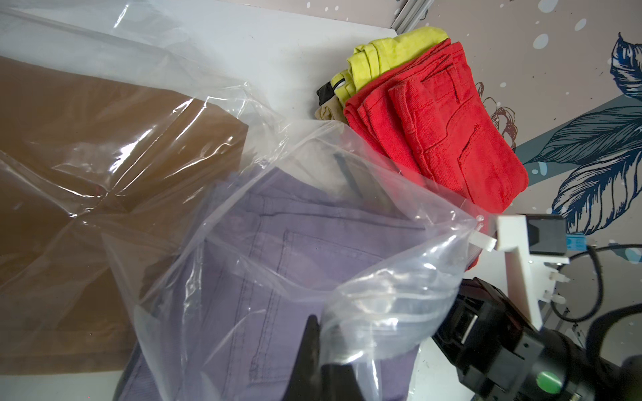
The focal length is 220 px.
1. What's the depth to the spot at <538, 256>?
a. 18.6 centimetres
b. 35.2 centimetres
a
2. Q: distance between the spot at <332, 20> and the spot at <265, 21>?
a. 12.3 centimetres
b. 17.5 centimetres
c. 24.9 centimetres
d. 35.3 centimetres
b
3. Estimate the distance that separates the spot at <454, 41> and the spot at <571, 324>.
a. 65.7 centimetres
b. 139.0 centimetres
a
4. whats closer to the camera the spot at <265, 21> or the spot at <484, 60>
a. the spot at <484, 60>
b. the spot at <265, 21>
b
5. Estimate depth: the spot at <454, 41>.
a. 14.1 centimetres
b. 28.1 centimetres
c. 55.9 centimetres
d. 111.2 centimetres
c
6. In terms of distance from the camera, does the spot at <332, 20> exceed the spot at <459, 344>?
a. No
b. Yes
b
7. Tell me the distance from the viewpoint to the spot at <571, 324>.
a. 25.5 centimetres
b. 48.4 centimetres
b
